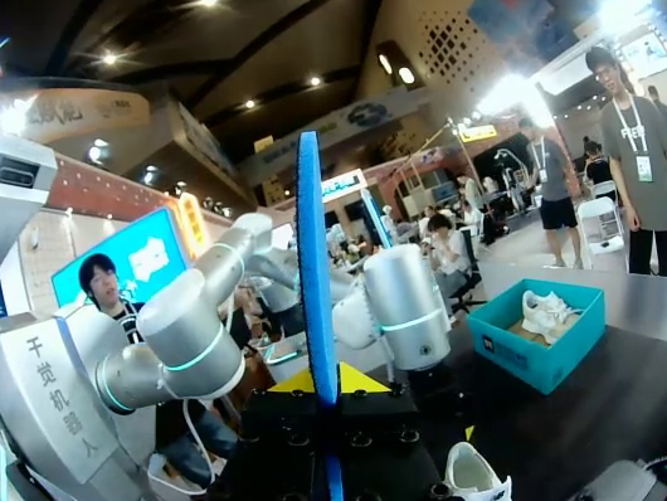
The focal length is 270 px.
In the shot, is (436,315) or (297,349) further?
(297,349)

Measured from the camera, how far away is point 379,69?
5.741 metres

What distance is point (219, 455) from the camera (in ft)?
3.019

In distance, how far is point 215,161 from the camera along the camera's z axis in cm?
552.6

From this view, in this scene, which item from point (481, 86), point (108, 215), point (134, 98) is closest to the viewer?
point (108, 215)

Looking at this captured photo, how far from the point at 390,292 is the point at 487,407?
18.25 inches

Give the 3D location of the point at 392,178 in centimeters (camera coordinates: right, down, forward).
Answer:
(153.0, -190.9, 666.8)

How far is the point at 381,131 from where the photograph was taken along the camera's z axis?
6.393 metres

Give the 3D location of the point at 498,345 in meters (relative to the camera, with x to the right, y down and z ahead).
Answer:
(0.462, 0.256, 0.598)

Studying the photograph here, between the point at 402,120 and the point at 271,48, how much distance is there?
3.722 meters

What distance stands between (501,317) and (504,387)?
0.303 metres

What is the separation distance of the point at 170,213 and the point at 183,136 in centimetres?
394.1

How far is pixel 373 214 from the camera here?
9.834ft

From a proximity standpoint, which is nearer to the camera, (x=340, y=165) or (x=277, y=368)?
(x=277, y=368)

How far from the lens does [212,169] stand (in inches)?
203.15

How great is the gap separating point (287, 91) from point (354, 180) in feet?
9.600

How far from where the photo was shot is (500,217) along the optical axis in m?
5.313

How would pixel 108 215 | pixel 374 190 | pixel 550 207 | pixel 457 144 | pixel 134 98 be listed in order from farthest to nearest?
pixel 374 190, pixel 457 144, pixel 134 98, pixel 108 215, pixel 550 207

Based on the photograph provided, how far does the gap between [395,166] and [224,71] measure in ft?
15.607

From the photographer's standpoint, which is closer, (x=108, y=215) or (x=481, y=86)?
(x=108, y=215)

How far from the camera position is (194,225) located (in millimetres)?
4833

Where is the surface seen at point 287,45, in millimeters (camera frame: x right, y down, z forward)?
(-919, -4243, 4205)

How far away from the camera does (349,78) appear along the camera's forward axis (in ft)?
19.473
